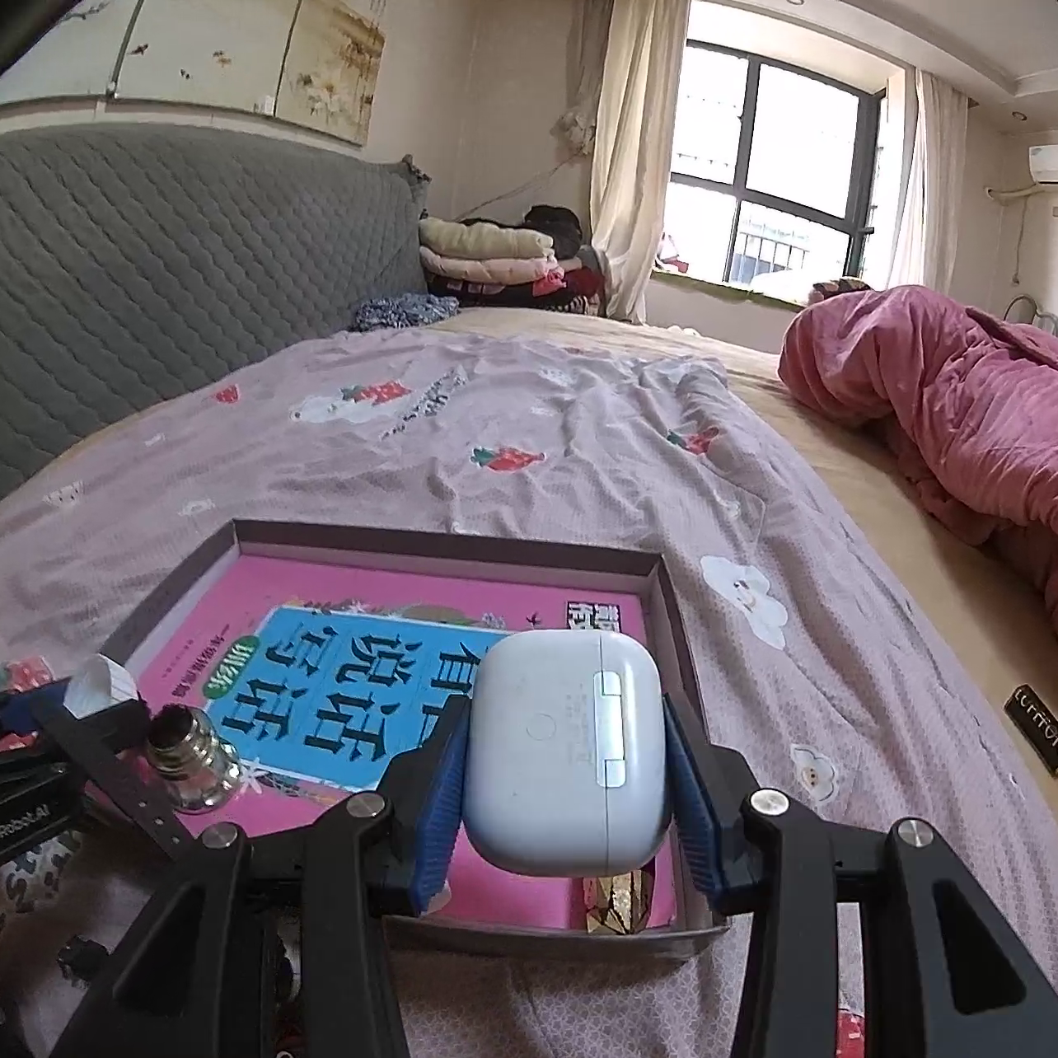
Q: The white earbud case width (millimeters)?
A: 40 millimeters
